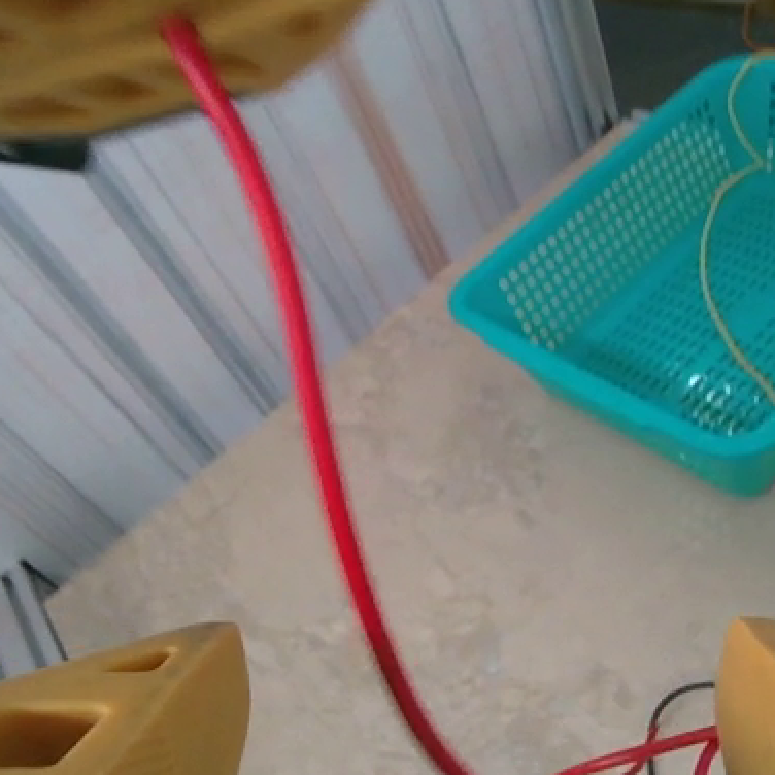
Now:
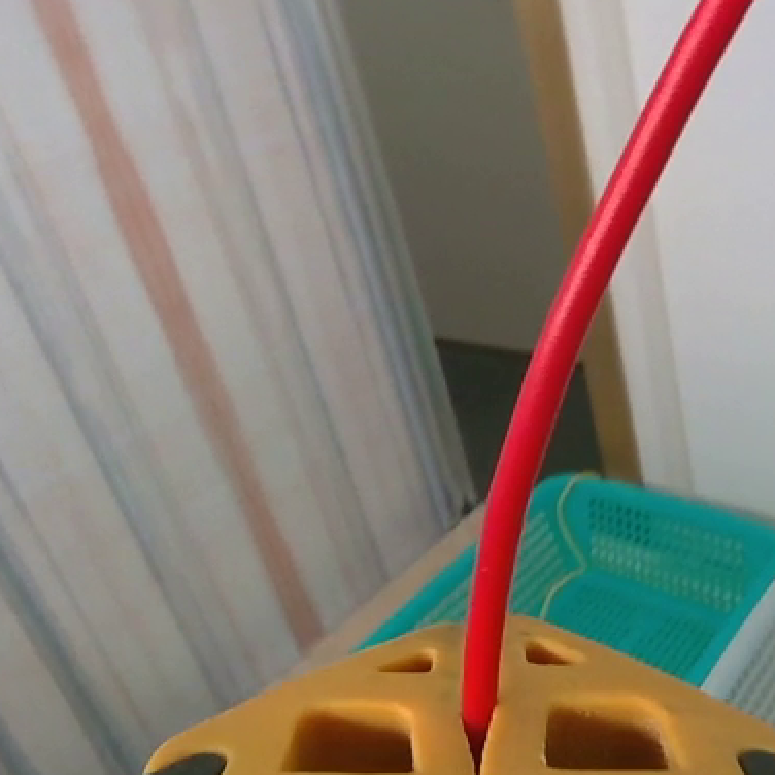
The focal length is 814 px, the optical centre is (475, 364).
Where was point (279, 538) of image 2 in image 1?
[396, 155]
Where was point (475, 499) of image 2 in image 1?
[616, 115]
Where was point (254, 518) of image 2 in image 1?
[366, 129]
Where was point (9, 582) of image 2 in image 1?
[105, 189]
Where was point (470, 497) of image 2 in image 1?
[612, 113]
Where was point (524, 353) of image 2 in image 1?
[659, 0]
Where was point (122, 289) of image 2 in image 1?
out of view
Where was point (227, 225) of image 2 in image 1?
out of view
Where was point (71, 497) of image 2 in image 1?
hidden
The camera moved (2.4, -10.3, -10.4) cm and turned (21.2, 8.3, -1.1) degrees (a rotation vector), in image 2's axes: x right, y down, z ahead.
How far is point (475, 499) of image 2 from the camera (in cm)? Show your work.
Match in image 1: (616, 115)
Lens distortion: small
Without the rotation = (616, 115) rotated by (-21.2, -8.3, 1.1) degrees = (494, 427)
Shift in y = 427 - 499 = -72 px
Pixels from centre = 427 - 364 = 63 px
Depth = (focal length × move down - pixels from centre × move ahead) / shift = (814 × (-10.3) - 63 × (-10.4)) / (-72) = (-8384.2 - (-655.2)) / (-72) = -7729 / (-72) = 107.3 cm
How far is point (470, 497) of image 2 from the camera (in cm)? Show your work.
Match in image 1: (612, 113)
Lens distortion: small
Without the rotation = (612, 113) rotated by (-21.2, -8.3, 1.1) degrees = (490, 425)
Shift in y = 425 - 497 = -72 px
Pixels from centre = 425 - 364 = 61 px
Depth = (focal length × move down - pixels from centre × move ahead) / shift = (814 × (-10.3) - 61 × (-10.4)) / (-72) = (-8384.2 - (-634.4)) / (-72) = -7749.8 / (-72) = 107.6 cm
